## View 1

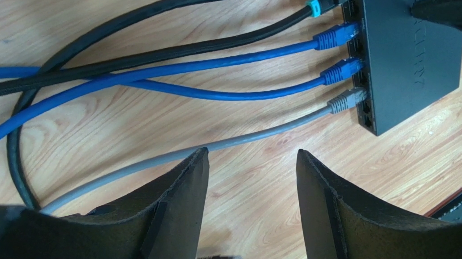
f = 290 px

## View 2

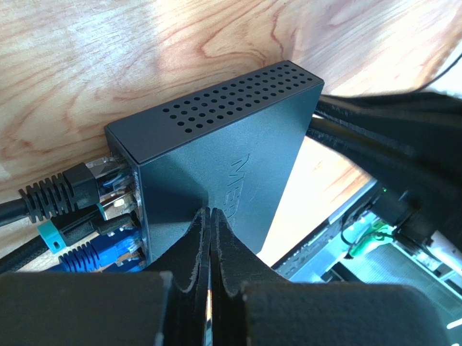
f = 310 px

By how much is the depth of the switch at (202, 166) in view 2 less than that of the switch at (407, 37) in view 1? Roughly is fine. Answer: 9 cm
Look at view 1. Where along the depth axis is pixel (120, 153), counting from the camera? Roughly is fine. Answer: Approx. 21 cm
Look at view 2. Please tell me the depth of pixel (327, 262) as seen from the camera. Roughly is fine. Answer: Approx. 87 cm
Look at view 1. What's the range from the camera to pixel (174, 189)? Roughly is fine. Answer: Approx. 9 cm
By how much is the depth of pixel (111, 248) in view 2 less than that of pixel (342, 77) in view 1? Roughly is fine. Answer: 9 cm
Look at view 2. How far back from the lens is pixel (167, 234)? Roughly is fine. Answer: Approx. 14 cm
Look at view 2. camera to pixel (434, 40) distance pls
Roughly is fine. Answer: Approx. 31 cm
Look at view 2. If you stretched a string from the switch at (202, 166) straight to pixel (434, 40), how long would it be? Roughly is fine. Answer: Approx. 30 cm
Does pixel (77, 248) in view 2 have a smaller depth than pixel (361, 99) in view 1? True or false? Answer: True
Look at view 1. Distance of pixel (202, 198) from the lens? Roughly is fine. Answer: Approx. 13 cm
